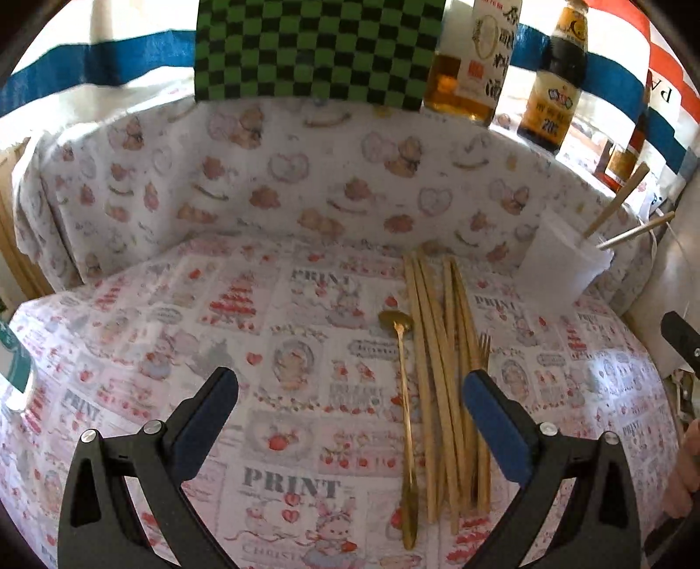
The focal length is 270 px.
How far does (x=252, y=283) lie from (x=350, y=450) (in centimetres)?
15.3

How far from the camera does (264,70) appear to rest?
0.134 metres

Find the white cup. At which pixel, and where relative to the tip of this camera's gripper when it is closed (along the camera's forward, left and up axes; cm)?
[558,267], offset (7.3, -20.6, 5.9)

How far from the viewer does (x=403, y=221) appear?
0.828ft

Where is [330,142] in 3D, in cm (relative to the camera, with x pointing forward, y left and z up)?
(19.3, 1.5, 12.1)

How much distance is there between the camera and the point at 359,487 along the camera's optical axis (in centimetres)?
12.1

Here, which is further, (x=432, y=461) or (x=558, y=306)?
(x=558, y=306)

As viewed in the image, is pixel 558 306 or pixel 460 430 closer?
pixel 460 430

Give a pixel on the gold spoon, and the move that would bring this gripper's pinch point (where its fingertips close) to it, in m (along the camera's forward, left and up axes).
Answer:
[405,394], offset (0.035, -0.038, -0.032)

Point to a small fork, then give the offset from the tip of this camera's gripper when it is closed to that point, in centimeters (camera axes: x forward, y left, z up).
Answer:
[484,350], offset (7.0, -11.4, -1.4)

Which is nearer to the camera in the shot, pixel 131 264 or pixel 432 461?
pixel 432 461

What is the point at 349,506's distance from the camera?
0.112 m

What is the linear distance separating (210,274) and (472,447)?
249 mm

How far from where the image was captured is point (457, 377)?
180 millimetres

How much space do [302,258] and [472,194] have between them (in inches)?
6.99

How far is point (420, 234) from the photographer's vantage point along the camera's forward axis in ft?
0.869

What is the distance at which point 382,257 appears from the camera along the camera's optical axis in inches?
10.57

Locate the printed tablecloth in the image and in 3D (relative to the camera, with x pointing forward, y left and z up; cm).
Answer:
(166,333), at (17.0, 13.8, -3.1)

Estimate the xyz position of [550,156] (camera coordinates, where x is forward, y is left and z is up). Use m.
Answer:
(0.204, -0.221, 0.149)

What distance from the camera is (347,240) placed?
0.275 m

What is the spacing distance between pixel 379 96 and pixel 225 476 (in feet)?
0.860
